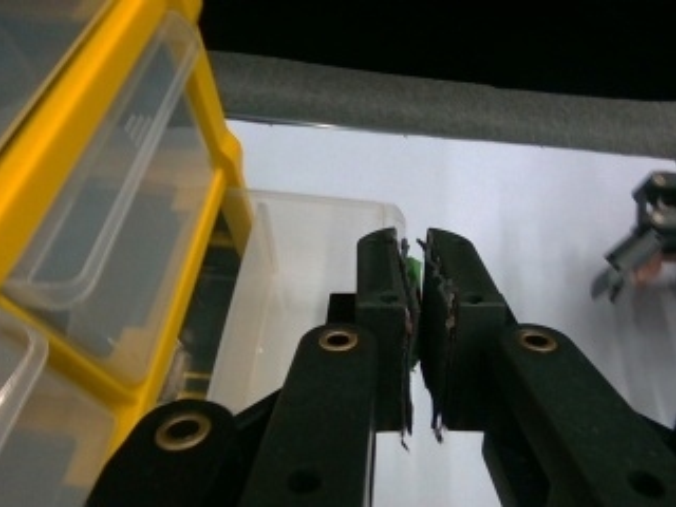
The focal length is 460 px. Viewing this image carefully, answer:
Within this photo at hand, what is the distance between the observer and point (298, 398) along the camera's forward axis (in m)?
0.061

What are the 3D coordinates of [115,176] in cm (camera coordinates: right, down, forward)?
(-6.3, -2.2, 13.4)

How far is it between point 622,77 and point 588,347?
120.4 cm

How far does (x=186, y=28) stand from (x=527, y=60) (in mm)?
1242

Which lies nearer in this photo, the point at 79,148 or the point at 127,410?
the point at 79,148

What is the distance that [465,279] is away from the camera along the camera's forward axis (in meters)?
0.083

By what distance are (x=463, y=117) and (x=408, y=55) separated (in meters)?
0.227

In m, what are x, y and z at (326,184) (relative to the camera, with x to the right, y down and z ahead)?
(-0.009, -0.059, 0.394)

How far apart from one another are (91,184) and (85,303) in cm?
3.5

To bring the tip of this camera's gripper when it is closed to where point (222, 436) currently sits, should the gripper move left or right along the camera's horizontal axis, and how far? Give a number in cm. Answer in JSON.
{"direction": "left", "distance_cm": 3.2}

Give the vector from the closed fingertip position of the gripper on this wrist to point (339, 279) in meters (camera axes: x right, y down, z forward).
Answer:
(-0.016, 0.013, 0.220)

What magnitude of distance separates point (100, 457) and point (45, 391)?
1.66 inches

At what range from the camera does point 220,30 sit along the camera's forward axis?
1.275 meters

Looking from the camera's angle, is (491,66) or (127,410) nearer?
(127,410)

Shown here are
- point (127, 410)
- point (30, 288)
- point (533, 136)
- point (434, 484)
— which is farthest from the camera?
point (533, 136)

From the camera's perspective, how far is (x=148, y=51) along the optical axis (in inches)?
6.13

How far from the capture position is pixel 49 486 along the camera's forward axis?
0.454 ft

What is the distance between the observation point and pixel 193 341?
30.0cm

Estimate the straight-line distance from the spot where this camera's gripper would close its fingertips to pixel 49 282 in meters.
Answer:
0.086

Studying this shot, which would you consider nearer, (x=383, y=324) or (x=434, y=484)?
(x=383, y=324)

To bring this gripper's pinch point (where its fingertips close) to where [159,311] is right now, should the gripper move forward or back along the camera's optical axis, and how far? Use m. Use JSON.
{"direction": "forward", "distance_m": 0.080}

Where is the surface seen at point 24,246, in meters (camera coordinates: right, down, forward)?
(-0.073, -0.002, 0.111)

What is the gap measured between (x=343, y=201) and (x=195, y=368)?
14.2 centimetres

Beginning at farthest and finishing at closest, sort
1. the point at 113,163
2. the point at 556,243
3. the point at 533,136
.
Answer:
the point at 533,136
the point at 556,243
the point at 113,163

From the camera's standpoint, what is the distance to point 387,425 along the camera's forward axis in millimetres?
79

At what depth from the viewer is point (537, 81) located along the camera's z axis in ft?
4.063

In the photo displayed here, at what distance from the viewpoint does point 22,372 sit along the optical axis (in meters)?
0.108
